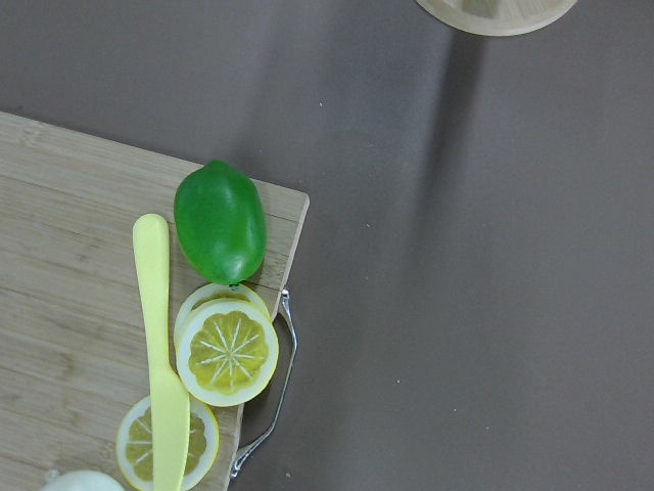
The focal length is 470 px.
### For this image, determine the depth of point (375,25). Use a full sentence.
Measured from the camera, point (375,25) is 0.344 m away.

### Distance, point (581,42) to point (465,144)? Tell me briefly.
Straight-line distance, point (581,42) to point (465,144): 0.119 m.

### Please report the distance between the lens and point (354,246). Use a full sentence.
Relative to the camera, point (354,246) sits at a depth of 0.316 m.

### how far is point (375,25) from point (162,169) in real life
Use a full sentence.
Point (162,169) and point (375,25) sit about 0.184 m from each other.

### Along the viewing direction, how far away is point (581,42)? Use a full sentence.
Along the camera's viewing axis, point (581,42) is 0.343 m out.

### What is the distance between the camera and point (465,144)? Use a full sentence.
The distance from the camera to point (465,144) is 0.329 m.

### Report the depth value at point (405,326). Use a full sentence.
The z-distance from the camera to point (405,326) is 0.308 m.

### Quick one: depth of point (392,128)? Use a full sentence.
Relative to the camera, point (392,128) sits at a depth of 0.331 m.

